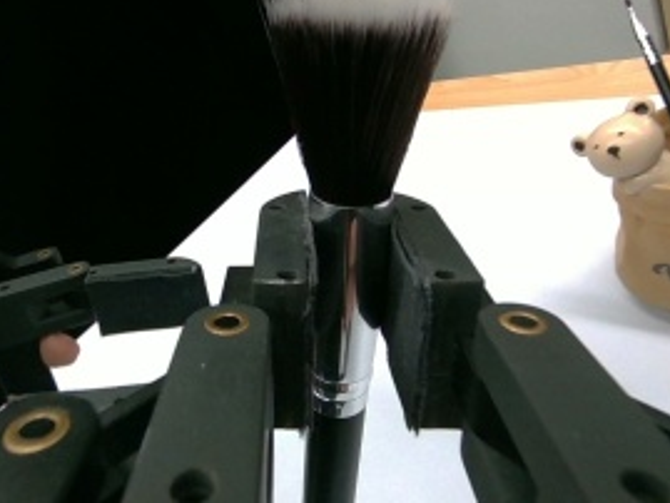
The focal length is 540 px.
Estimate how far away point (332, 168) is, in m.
0.08
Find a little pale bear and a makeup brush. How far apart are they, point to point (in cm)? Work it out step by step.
Little pale bear: at (623, 148), depth ~ 20.9 cm
Makeup brush: at (354, 36), depth ~ 7.0 cm
Offset across the image ~ 12.0 cm
Depth offset = 20.9 - 7.0 = 13.9 cm
Straight-line distance = sqrt(offset across the image**2 + depth offset**2) = sqrt(12.0**2 + 13.9**2) = 18.4 cm
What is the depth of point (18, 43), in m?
1.10
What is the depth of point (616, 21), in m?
1.36
